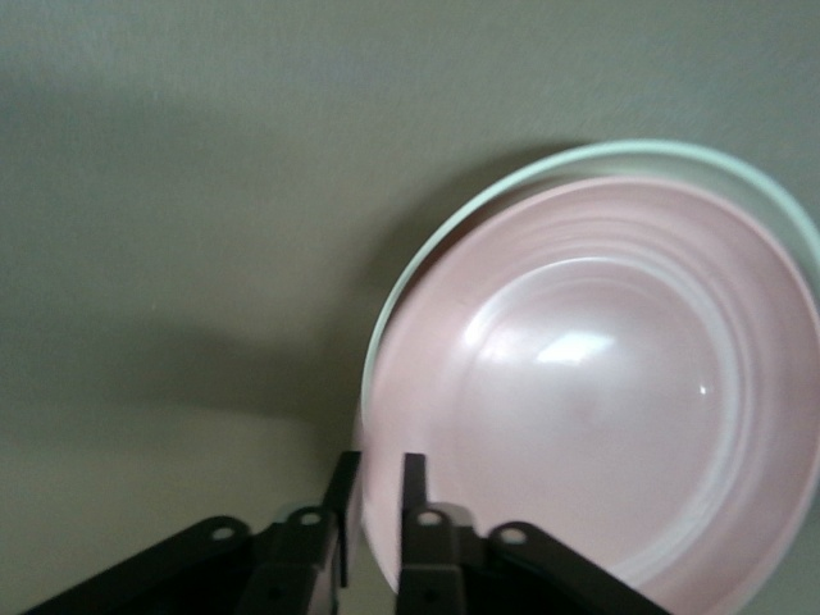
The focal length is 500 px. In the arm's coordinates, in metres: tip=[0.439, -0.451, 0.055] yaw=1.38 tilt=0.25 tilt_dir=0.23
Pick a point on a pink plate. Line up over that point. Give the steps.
Pink plate: at (598, 368)
Spot straight below the gripper: (380, 464)
Offset right in the image ~ 0.089 m
Offset up in the image ~ 0.026 m
Image right, in the arm's axes = (cos(yaw), sin(yaw)) = (cos(1.38), sin(1.38)) = (0.190, 0.982)
Image up, in the arm's axes = (-sin(yaw), cos(yaw)) = (-0.982, 0.190)
Move = offset right * image right + offset up * image up = 0.089 * (0.190, 0.982) + 0.026 * (-0.982, 0.190) = (-0.009, 0.092) m
New position = tip + move = (0.439, -0.451) + (-0.009, 0.092) = (0.430, -0.359) m
Distance to move = sqrt((-0.009)**2 + 0.092**2) = 0.092 m
Already lined up (within 0.02 m)? 0.092 >= 0.02, so no
